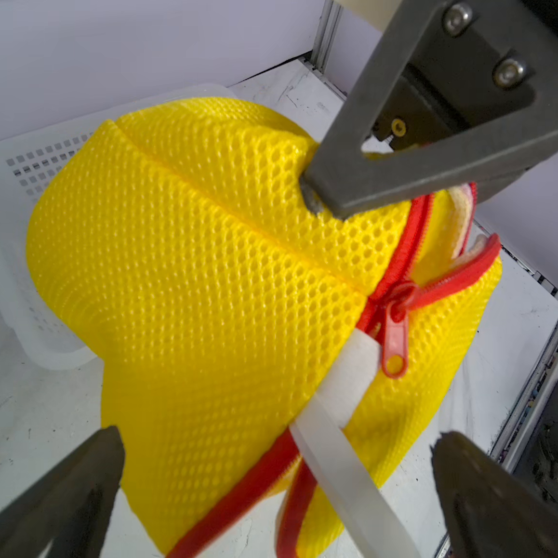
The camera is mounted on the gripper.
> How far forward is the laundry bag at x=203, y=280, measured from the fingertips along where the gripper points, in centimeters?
2.5 cm
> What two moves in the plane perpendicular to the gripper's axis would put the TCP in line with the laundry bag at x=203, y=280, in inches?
left: 1.0 in and up: 1.5 in
